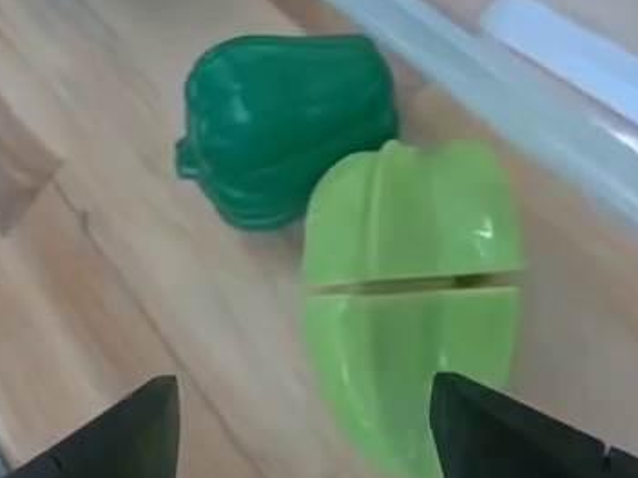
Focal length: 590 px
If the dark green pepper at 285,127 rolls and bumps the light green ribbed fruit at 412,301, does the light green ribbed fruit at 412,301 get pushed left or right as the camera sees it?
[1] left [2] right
[2]
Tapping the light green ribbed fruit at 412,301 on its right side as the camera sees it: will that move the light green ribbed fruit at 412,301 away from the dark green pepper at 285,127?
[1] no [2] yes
[1]
